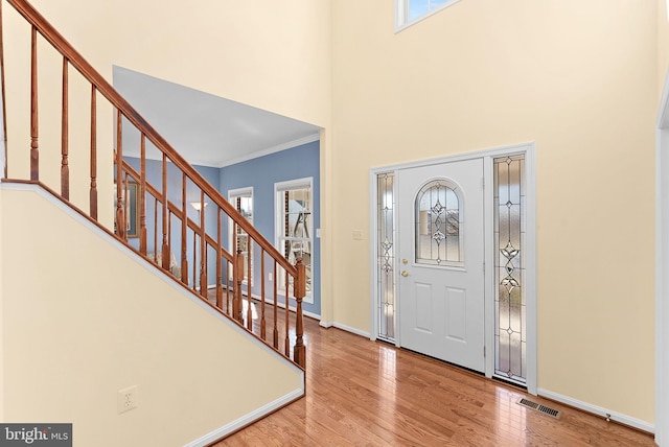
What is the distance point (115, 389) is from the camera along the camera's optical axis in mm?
1628

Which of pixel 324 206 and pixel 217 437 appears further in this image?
pixel 324 206

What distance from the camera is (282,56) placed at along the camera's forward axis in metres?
3.46

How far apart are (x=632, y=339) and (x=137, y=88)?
4.27 m

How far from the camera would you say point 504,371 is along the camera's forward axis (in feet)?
8.98

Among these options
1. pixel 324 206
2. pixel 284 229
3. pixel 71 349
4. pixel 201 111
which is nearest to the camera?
pixel 71 349

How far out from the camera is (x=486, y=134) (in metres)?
2.81

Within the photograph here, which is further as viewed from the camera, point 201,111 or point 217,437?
point 201,111

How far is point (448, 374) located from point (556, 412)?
2.63ft

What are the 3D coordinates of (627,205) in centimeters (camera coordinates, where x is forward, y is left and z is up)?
(215, -199, 12)

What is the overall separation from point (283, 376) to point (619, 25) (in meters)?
3.43

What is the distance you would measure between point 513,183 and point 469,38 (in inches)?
55.0

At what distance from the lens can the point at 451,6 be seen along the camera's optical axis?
9.89 ft

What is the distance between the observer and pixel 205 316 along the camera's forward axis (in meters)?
1.97

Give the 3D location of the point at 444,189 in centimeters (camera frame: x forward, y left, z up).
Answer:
(310, -108, 33)

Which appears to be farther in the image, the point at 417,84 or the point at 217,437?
the point at 417,84

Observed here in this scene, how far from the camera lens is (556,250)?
8.00 feet

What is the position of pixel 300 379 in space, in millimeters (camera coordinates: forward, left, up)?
(2512, 269, -1238)

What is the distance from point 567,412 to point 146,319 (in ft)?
9.54

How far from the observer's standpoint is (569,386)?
2375 millimetres

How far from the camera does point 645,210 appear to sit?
2.08 metres

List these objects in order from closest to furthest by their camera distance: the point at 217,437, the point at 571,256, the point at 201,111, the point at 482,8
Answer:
1. the point at 217,437
2. the point at 571,256
3. the point at 482,8
4. the point at 201,111

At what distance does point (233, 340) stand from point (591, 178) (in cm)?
276
